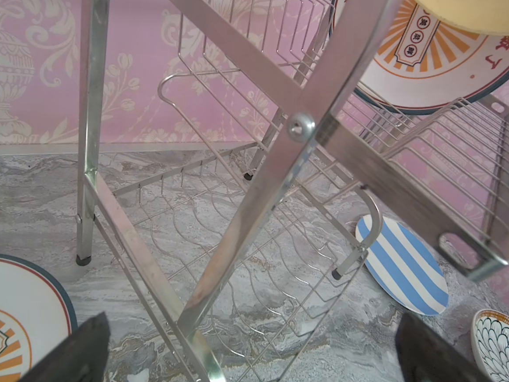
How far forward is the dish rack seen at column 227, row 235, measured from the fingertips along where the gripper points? 5cm
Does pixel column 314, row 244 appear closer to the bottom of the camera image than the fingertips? no
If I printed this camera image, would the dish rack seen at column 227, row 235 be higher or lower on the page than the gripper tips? higher
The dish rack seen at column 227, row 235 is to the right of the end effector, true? no
